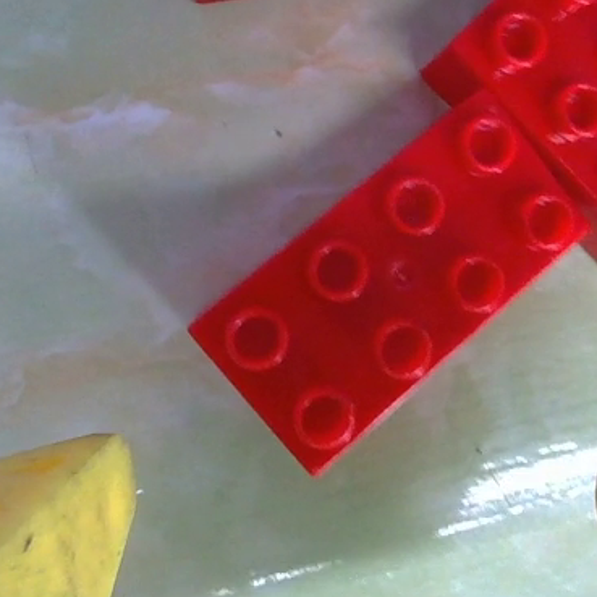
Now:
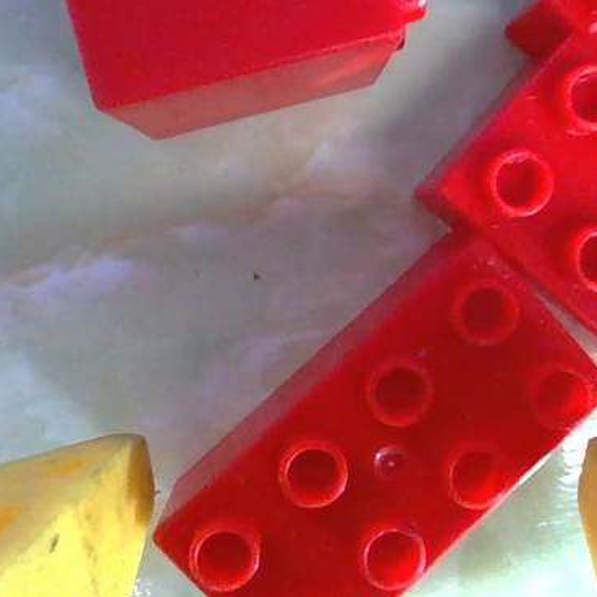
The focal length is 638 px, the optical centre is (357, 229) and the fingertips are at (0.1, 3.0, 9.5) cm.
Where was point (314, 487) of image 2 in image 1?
[338, 284]
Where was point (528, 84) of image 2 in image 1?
out of view
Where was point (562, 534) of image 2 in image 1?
[536, 387]
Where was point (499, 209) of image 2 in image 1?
[504, 59]
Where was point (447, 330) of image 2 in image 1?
[457, 158]
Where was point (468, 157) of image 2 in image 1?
[477, 21]
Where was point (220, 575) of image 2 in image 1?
[253, 354]
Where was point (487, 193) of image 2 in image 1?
[494, 46]
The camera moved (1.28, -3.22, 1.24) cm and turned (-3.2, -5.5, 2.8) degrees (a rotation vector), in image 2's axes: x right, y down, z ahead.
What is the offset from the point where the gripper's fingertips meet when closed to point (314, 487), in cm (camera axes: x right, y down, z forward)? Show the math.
In image 1: (338, 284)
Lens distortion: small
With the camera's turn undone = (338, 284) rotated by (3.2, 5.5, -2.8) degrees = (401, 248)
Parallax in y = 248 - 487 = -239 px
Pixels from centre = 248 - 229 = 19 px
Depth = (focal length * move down - pixels from centre * move ahead) / parallax = (638 * (-3.22) - 19 * 1.24) / (-239) = (-2054.36 - 23.56) / (-239) = -2077.92 / (-239) = 8.7 cm
Right of the camera = (x - centre x) * depth / focal length = (314 - 357) * 8.7 / 638 = -0.6 cm
Down from the camera = (y - centre y) * depth / focal length = (487 - 229) * 8.7 / 638 = 3.5 cm
From the fingertips = (right, down, depth) - fingertips = (-0.6, 3.5, 8.7) - (0.1, 3.0, 9.5) = (-0.7, 0.5, -0.8) cm
If I closed now, would that point be between the fingertips? yes
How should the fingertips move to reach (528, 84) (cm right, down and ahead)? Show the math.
In image 1: out of view, so can't triangulate
Estimated depth ≈ 9.1 cm
Right of the camera = (x - centre x) * depth / focal length = (528 - 357) * 9.1 / 638 = 2.4 cm
Down from the camera = (y - centre y) * depth / focal length = (84 - 229) * 9.1 / 638 = -2.1 cm
From the fingertips = (right, down, depth) - fingertips = (2.4, -2.1, 9.1) - (0.1, 3.0, 9.5) = (2.3, -5.1, -0.4) cm
If I closed now, would that point be between the fingertips? no
